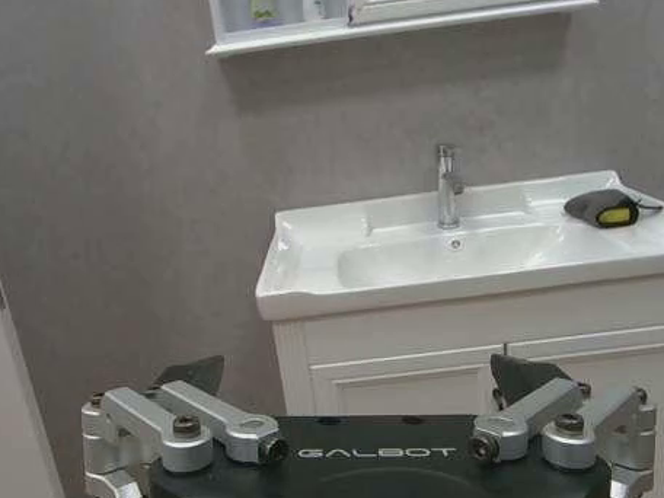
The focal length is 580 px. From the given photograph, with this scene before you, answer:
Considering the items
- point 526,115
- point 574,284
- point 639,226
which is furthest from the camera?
point 526,115

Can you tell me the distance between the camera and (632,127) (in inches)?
52.10

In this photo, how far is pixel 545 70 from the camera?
4.203ft

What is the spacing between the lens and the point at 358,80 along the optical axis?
4.203 ft

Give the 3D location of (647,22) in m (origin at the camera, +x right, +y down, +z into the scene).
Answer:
(0.702, -0.504, 1.255)

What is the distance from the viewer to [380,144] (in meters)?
1.324

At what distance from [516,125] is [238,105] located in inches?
25.24

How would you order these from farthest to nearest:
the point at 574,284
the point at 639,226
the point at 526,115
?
the point at 526,115 → the point at 639,226 → the point at 574,284

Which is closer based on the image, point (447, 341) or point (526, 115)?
point (447, 341)

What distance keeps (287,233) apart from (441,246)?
350 mm

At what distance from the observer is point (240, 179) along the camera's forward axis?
1.344 metres

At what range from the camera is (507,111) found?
4.287ft

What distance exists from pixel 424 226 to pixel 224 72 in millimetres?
574

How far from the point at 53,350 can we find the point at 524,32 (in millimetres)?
1365

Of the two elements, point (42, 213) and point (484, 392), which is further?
point (42, 213)

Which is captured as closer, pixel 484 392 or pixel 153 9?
pixel 484 392

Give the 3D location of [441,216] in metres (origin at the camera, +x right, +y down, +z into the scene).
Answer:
(0.250, -0.075, 1.305)

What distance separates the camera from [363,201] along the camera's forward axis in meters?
1.350

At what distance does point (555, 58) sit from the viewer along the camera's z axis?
50.16 inches

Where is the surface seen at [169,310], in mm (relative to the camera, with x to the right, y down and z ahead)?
(-408, 155, 1439)

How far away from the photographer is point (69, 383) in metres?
1.494

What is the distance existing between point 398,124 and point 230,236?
1.568 feet

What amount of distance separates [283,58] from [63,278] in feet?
2.453
